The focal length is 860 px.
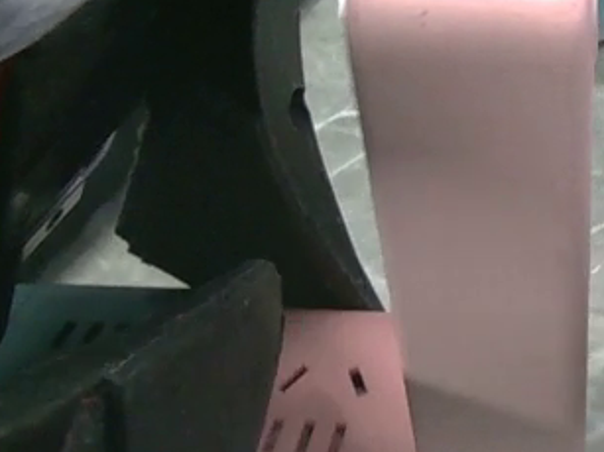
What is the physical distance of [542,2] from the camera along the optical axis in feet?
0.29

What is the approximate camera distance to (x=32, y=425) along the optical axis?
8.6cm

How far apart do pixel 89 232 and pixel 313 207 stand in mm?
346

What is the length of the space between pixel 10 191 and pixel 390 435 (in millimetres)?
79

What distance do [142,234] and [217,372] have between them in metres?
0.09

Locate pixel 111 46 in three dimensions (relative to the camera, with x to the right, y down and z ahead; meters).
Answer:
(-0.029, -0.028, 0.143)

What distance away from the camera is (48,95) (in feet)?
0.43

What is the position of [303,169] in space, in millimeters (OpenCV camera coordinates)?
(1, -12, 181)

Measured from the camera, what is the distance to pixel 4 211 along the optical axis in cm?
14.3

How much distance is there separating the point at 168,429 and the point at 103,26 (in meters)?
0.06

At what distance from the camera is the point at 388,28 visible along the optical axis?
9.6cm

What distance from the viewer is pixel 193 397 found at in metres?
0.12

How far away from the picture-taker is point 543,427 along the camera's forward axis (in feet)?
0.44

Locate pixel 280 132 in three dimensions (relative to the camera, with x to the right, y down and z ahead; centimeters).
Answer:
(-0.3, -1.8, 17.2)

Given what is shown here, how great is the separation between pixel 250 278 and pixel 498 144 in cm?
5.3

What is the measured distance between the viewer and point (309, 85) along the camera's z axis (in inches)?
18.78

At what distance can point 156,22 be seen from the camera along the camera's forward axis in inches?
6.18
